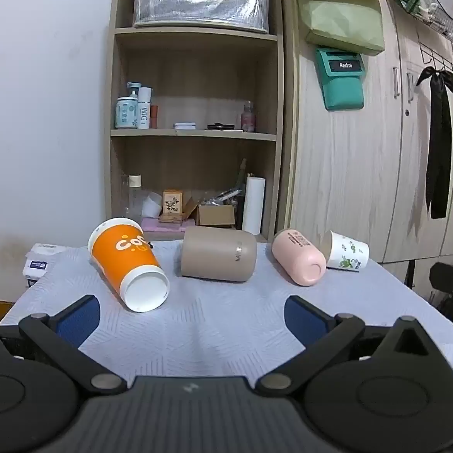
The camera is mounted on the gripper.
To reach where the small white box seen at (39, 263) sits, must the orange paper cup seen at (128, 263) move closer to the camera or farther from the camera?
Farther.
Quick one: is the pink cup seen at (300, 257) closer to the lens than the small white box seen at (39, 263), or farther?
Closer.
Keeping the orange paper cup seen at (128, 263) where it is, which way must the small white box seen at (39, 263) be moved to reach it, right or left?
Right.
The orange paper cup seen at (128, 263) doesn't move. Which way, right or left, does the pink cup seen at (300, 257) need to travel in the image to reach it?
Left.
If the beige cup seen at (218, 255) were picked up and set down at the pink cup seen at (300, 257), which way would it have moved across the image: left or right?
Right.
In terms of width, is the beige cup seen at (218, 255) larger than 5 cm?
Yes.
